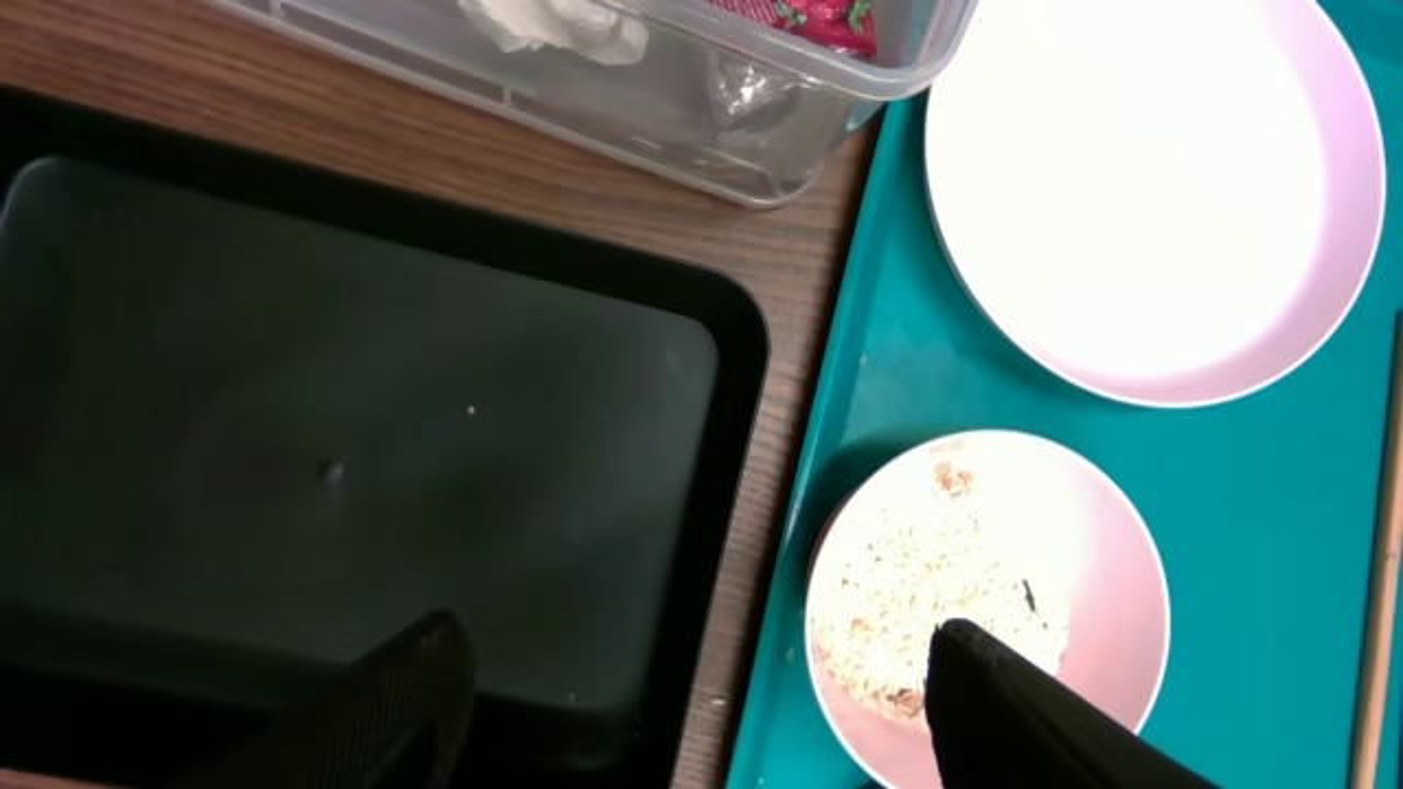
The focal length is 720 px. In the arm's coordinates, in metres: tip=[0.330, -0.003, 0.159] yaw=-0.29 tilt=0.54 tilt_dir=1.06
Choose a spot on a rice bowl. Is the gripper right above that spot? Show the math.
Rice bowl: at (987, 570)
Spot straight below the gripper: (642, 524)
Gap right in the image ≈ 0.123 m
Gap up in the image ≈ -0.017 m
Image right, in the arm's axes = (cos(yaw), sin(yaw)) = (cos(-0.29), sin(-0.29)) = (0.958, -0.286)
Image up, in the arm's axes = (-sin(yaw), cos(yaw)) = (0.286, 0.958)
Move = gap right · image right + gap up · image up = 0.123 · (0.958, -0.286) + (-0.017) · (0.286, 0.958) = (0.113, -0.051) m
New position = tip + move = (0.330, -0.003) + (0.113, -0.051) = (0.443, -0.054) m
Distance to move = √(0.113² + (-0.051)²) = 0.124 m
Lined up (within 0.02 m)? 0.124 ≥ 0.02, so no
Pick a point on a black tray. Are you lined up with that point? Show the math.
Black tray: at (329, 395)
Spot straight below the gripper: (642, 524)
Gap right in the image ≈ -0.109 m
Gap up in the image ≈ 0.045 m
Image right, in the arm's axes = (cos(yaw), sin(yaw)) = (cos(-0.29), sin(-0.29)) = (0.958, -0.286)
Image up, in the arm's axes = (-sin(yaw), cos(yaw)) = (0.286, 0.958)
Move = gap right · image right + gap up · image up = -0.109 · (0.958, -0.286) + 0.045 · (0.286, 0.958) = (-0.092, 0.074) m
New position = tip + move = (0.330, -0.003) + (-0.092, 0.074) = (0.238, 0.071) m
Distance to move = √((-0.092)² + 0.074²) = 0.118 m
Lined up (within 0.02 m)? 0.118 ≥ 0.02, so no
